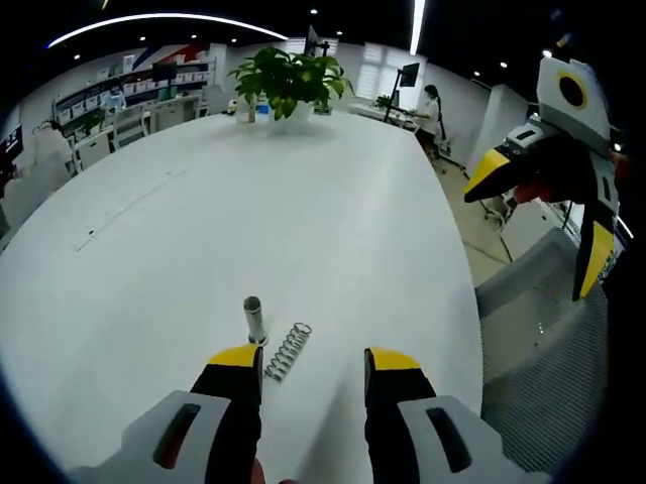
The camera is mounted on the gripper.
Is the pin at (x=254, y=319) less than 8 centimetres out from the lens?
no
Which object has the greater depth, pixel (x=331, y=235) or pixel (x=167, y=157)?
pixel (x=167, y=157)
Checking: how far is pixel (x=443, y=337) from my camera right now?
18.6 centimetres
